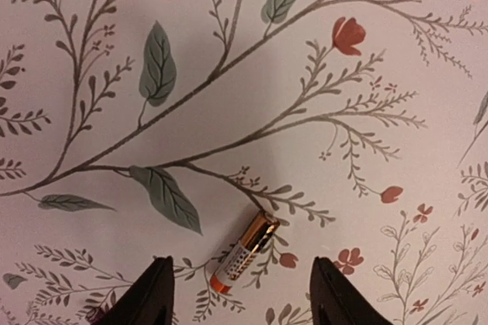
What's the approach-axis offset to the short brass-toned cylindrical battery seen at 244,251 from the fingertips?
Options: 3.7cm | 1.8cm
1.8cm
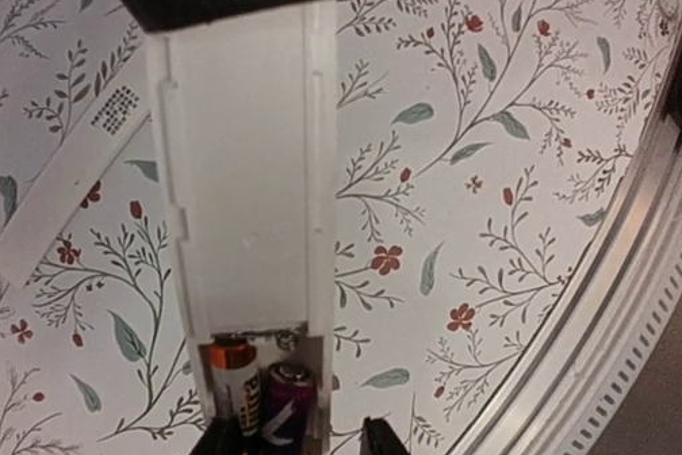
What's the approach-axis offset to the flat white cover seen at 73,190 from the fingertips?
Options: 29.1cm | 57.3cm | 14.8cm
14.8cm
